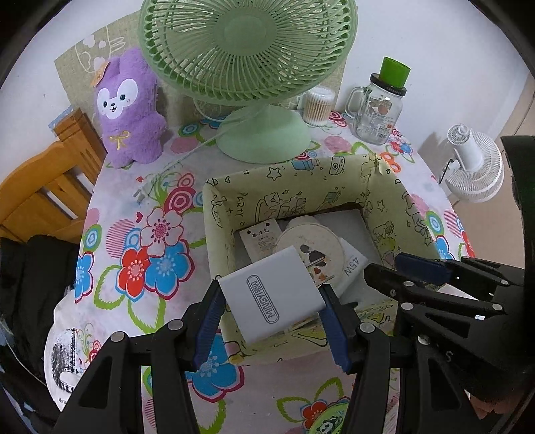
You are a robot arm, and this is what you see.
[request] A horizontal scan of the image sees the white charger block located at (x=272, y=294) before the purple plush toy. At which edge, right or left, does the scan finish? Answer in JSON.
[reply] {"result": "left"}
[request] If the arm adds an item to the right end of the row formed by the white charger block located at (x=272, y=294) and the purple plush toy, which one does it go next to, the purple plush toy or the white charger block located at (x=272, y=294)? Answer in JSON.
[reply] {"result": "the white charger block"}
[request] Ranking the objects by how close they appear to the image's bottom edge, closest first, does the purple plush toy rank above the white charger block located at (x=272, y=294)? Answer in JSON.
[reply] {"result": "no"}
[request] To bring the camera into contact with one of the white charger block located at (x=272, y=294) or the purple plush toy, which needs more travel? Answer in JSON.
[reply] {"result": "the purple plush toy"}
